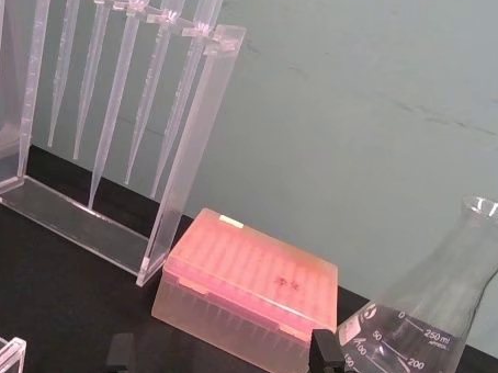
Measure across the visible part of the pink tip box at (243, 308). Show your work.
True size ≈ 9.4 cm
Endpoints: (224, 349), (277, 240)
Size in pixels = √((277 − 224)² + (349 − 240)²) = 121 px
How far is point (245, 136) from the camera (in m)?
0.69
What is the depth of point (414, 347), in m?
0.27
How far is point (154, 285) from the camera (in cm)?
33.6
